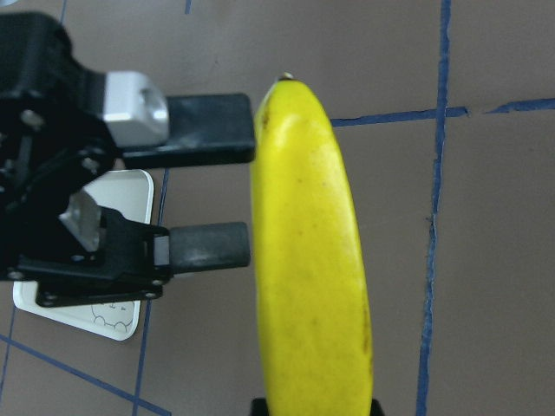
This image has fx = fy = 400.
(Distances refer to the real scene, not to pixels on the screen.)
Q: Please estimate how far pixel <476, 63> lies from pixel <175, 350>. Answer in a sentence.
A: distance from pixel <476, 63> to pixel <175, 350> is roughly 51.4 centimeters
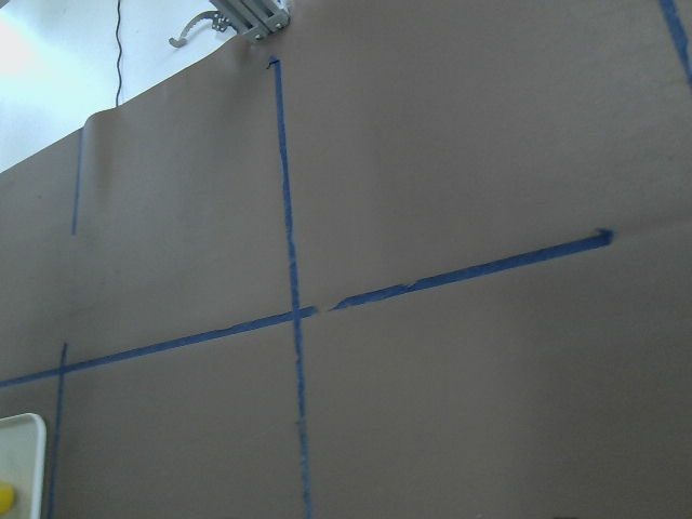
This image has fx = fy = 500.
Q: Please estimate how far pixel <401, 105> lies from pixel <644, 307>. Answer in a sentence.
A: distance from pixel <401, 105> to pixel <644, 307> is roughly 30.2 centimeters
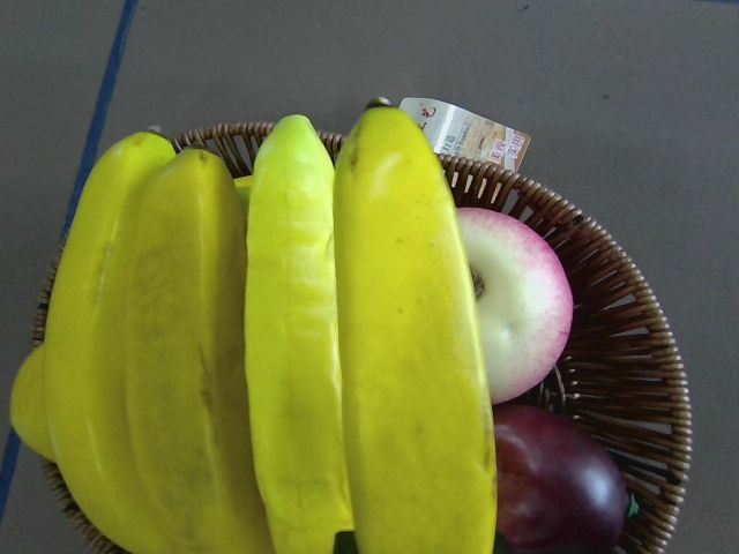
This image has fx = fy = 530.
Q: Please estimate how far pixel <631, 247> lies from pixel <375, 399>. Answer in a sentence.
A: distance from pixel <631, 247> to pixel <375, 399> is roughly 20.3 centimeters
